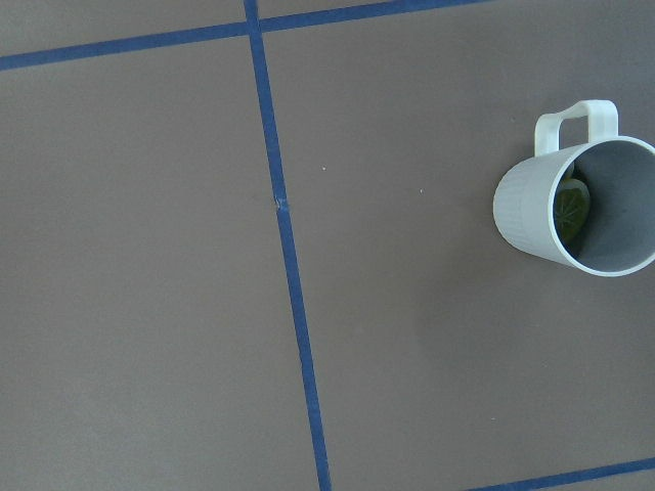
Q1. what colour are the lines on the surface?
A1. The lines are blue.

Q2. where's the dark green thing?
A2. It's inside the mug lying on its side.

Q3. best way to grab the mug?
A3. By the handle or rim, gently

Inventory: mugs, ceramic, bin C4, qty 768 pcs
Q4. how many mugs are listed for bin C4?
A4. 768 pcs

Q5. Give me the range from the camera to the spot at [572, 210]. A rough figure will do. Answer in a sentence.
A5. The camera is 36 cm from the spot at [572, 210].

